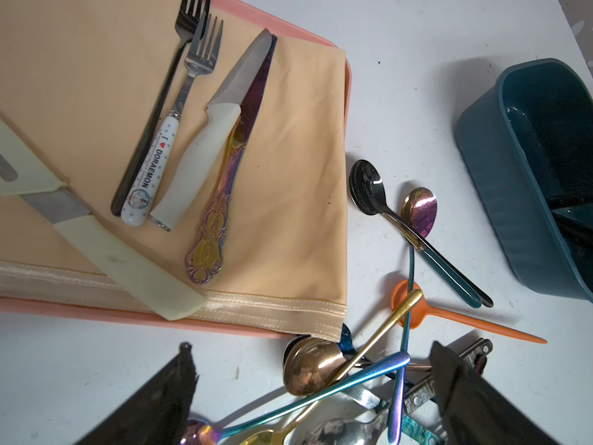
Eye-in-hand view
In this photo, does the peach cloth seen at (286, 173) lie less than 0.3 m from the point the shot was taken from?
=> Yes
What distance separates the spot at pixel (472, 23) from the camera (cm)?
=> Estimated at 34.1 cm.
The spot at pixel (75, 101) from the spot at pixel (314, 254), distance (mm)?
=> 209 mm or so.
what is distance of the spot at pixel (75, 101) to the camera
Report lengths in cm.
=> The depth is 19.6 cm.
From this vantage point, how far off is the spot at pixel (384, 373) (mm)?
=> Its depth is about 206 mm.
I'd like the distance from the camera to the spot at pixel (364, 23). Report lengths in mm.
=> I'd estimate 287 mm.
